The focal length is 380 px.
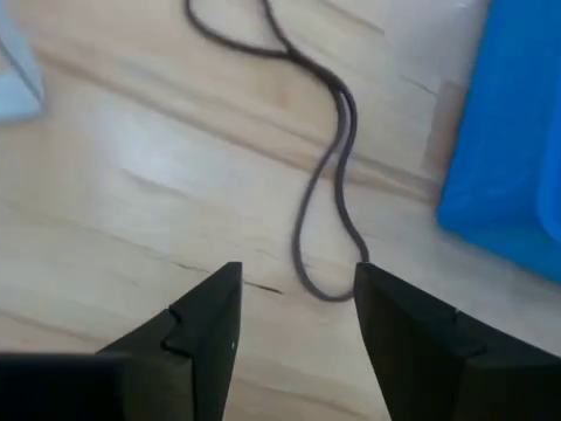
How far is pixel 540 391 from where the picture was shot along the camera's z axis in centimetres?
4.5

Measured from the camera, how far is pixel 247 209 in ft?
0.445

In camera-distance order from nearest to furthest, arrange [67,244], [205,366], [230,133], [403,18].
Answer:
[205,366], [67,244], [230,133], [403,18]

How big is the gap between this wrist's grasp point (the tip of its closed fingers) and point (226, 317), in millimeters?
34

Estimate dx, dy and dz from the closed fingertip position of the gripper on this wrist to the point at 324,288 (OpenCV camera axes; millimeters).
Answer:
(10, 9, 30)

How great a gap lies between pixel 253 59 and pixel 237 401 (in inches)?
4.83

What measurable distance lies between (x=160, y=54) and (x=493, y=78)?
0.414 feet

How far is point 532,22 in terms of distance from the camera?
13.8cm

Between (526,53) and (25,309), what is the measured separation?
184 mm

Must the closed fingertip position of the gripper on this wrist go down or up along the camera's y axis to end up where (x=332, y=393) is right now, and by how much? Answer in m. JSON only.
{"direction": "down", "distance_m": 0.045}

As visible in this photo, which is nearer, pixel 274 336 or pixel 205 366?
pixel 205 366

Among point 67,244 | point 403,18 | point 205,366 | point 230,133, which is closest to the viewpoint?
point 205,366

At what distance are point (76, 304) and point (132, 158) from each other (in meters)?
0.050

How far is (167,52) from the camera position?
0.136 m

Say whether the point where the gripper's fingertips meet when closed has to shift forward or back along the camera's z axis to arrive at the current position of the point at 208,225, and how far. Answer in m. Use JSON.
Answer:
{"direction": "forward", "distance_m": 0.022}

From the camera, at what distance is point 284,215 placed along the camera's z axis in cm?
13.9

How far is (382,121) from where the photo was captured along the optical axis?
0.156m

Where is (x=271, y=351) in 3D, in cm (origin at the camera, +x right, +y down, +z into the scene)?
(-0.3, 4.8, 13.0)

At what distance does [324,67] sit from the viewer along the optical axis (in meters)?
0.152

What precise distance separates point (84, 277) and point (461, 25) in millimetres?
188

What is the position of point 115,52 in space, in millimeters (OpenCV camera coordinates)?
(-58, -56, 131)

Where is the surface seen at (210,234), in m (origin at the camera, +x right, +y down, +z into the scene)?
(-0.024, 0.008, 0.131)

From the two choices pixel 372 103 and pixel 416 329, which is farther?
pixel 372 103

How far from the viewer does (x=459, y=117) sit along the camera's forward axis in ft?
0.547

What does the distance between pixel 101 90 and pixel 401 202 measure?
119mm

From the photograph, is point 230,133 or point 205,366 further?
point 230,133

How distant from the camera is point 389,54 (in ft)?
0.533
